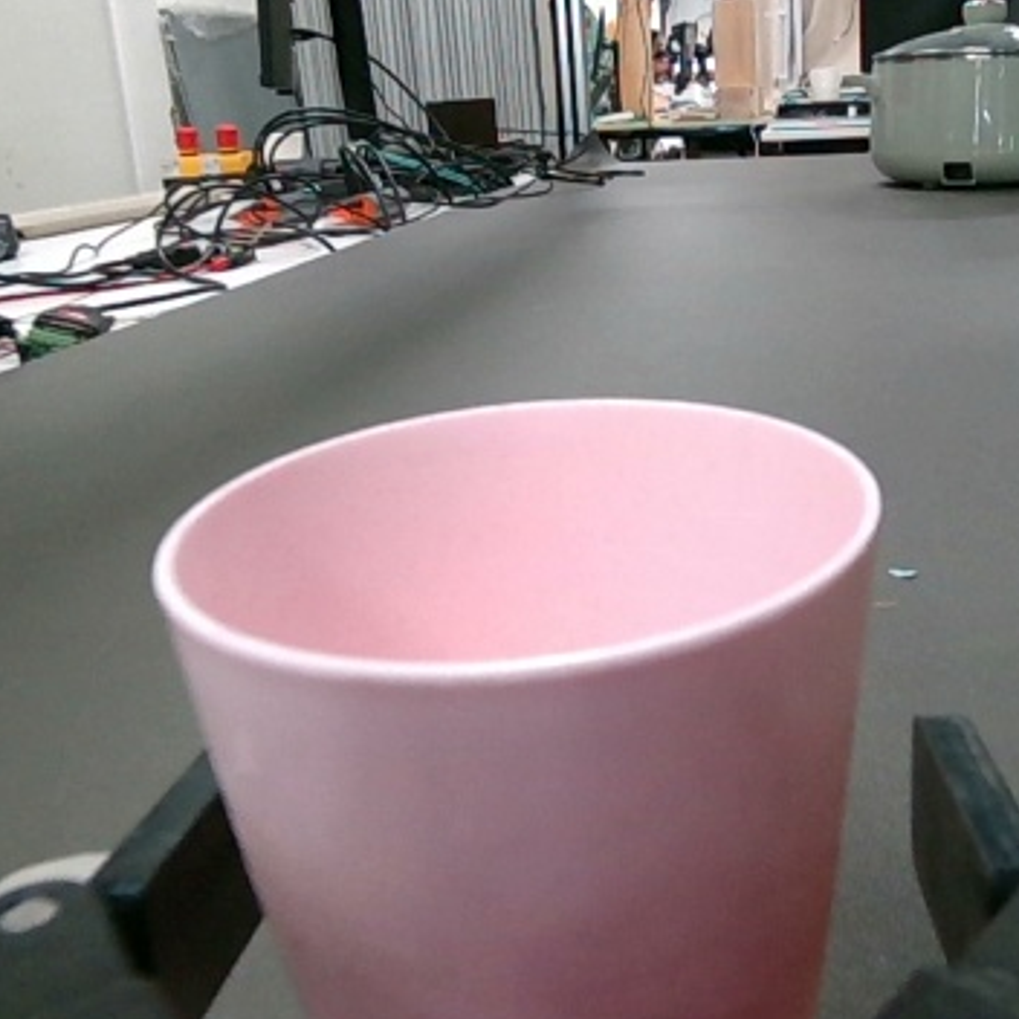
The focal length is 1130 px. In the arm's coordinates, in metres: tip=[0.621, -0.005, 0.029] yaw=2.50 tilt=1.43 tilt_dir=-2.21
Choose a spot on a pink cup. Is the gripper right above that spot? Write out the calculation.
Pink cup: at (620, 820)
Spot straight below the gripper: (607, 801)
Offset right in the image: about 0.009 m
Offset up in the image: about -0.063 m
Image right, in the arm's axes = (cos(yaw), sin(yaw)) = (cos(2.50), sin(2.50)) = (-0.801, 0.598)
Image up, in the arm's axes = (-sin(yaw), cos(yaw)) = (-0.598, -0.801)
Move = offset right * image right + offset up * image up = 0.009 * (-0.801, 0.598) + (-0.063) * (-0.598, -0.801) = (0.030, 0.056) m
New position = tip + move = (0.621, -0.005) + (0.030, 0.056) = (0.651, 0.051) m
Distance to move = sqrt(0.030^2 + 0.056^2) = 0.064 m
Lined up (within 0.02 m)? 0.064 >= 0.02, so no
